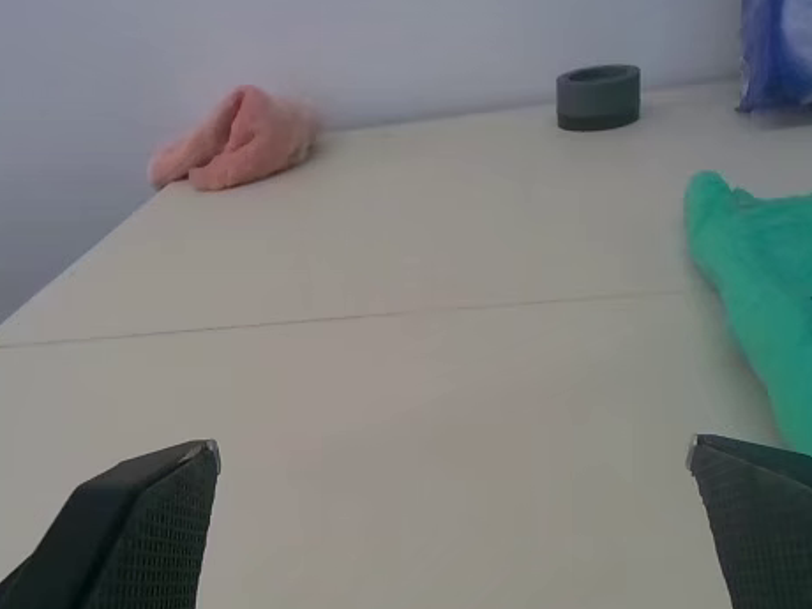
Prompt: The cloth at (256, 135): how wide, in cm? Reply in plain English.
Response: Close to 7.2 cm.

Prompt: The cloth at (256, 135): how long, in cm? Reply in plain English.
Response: My estimate is 15.8 cm.

